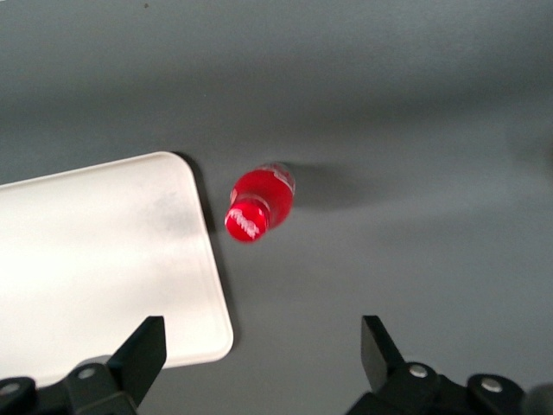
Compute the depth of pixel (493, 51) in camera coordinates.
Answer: 34.4 cm
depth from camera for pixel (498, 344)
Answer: 40.7 cm
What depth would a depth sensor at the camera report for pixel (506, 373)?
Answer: 41.5 cm
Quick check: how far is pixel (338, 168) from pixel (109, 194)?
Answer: 27.0 cm
